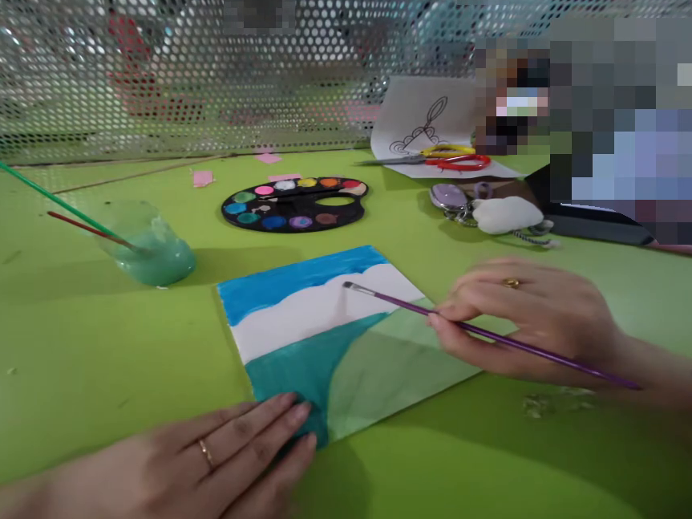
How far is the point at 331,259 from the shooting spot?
27.7 centimetres

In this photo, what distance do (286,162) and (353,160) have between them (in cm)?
12.0

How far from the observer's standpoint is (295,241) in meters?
0.294

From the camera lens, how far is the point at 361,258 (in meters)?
0.284

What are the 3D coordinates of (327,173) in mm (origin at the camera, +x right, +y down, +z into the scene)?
(-35, -188, 426)

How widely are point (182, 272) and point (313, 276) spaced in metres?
0.135

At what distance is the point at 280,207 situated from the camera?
335 millimetres

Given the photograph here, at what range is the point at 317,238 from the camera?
30.3 cm

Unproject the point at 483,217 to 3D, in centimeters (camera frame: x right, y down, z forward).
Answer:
(15.7, -6.4, 33.7)

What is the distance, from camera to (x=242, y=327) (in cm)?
20.0

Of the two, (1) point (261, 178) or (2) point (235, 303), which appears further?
(1) point (261, 178)

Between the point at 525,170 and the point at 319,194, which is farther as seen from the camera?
the point at 525,170

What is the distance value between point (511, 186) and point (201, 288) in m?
0.496

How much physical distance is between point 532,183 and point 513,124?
16.8cm

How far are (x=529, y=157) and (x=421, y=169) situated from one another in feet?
0.644

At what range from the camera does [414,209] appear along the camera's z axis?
0.378 m

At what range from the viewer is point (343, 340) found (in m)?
0.207

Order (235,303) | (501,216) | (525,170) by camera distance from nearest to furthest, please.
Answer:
(235,303), (501,216), (525,170)

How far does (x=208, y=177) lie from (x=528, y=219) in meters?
0.447

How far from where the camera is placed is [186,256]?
23.0 cm

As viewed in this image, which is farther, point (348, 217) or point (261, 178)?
point (261, 178)

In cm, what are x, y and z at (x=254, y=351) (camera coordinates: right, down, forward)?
(-7.4, 9.8, 18.6)

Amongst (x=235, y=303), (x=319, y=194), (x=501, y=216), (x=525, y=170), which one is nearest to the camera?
(x=235, y=303)
